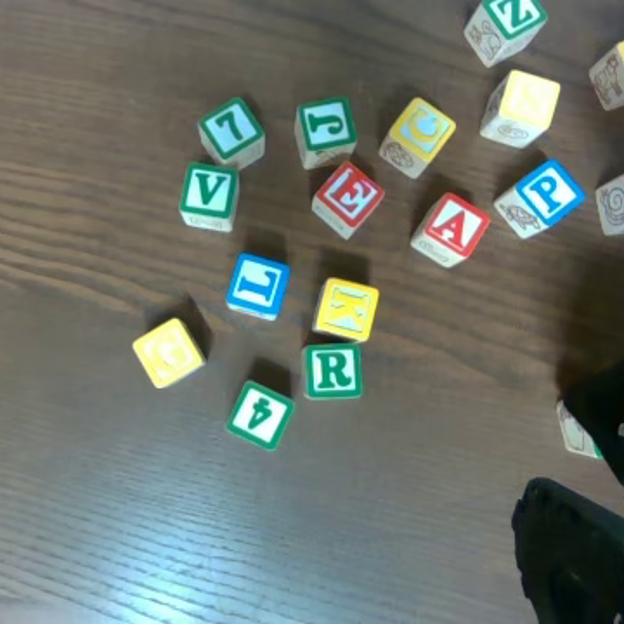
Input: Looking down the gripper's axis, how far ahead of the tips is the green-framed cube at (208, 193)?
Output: ~25.2 cm
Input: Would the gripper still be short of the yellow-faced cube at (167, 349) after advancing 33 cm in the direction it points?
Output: no
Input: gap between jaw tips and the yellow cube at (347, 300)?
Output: ~23.4 cm
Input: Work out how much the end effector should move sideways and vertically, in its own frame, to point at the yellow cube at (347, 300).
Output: 6.2 cm to the right and 6.1 cm down
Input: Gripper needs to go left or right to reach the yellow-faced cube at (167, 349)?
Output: left
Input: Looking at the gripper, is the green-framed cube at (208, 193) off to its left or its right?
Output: left
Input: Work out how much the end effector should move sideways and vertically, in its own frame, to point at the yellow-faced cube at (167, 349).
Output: 4.0 cm to the left and 8.6 cm down
